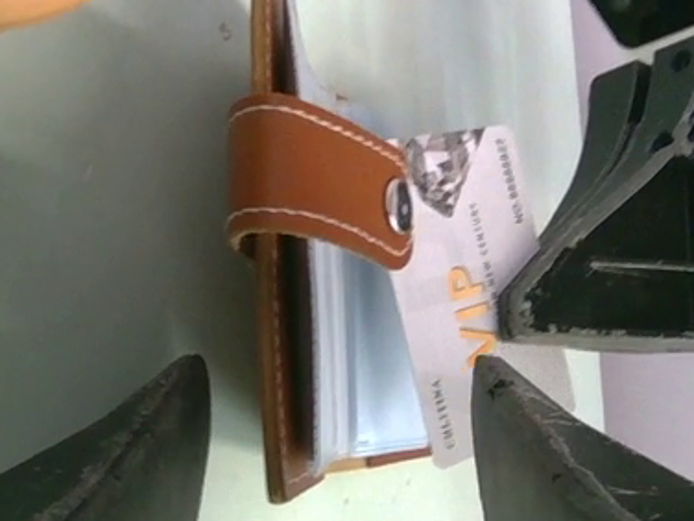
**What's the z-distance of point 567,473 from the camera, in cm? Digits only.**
9.0

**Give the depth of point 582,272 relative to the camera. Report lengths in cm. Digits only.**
22.6

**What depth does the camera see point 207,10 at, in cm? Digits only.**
18.0

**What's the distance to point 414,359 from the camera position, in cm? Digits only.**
19.9

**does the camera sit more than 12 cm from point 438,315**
Yes

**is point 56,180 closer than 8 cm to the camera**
No

